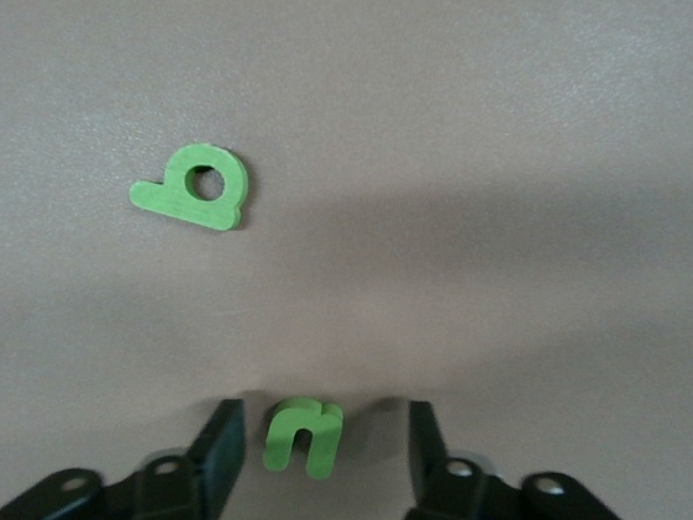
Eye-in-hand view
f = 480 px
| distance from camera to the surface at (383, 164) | 151 mm |
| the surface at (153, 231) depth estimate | 154 mm |
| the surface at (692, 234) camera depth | 154 mm |
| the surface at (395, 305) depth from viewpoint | 157 mm |
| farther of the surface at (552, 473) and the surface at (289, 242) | the surface at (289, 242) |
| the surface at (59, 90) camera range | 147 mm |
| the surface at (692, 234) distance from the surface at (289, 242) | 132 mm |
